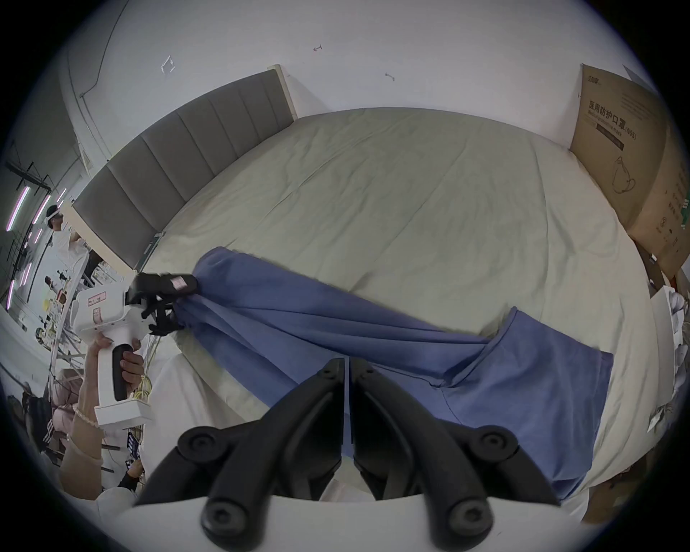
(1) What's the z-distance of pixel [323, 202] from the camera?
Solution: Roughly 360 millimeters.
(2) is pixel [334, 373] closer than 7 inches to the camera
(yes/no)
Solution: Yes.
